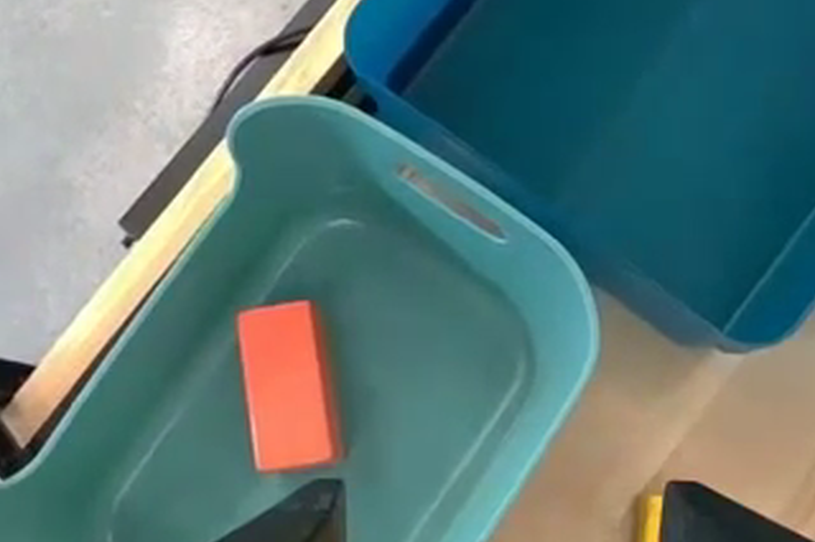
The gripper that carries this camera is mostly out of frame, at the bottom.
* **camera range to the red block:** 12.0in.
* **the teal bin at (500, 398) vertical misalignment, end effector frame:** 2.5in down.
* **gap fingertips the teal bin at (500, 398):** 8.6in.
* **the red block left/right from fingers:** 2.7in left.
